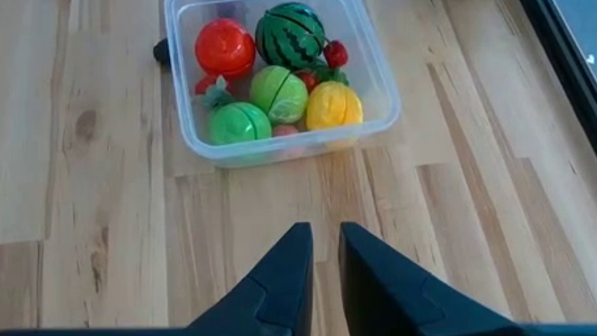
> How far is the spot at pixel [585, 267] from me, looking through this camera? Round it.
15 inches.
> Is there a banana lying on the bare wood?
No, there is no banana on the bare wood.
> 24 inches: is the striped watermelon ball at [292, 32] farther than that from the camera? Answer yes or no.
No.
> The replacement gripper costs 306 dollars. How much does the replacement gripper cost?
306 dollars
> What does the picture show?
A clear plastic bin of colorful toy fruits and vegetables sits on a wooden surface, with dark gripper fingers in front of it.
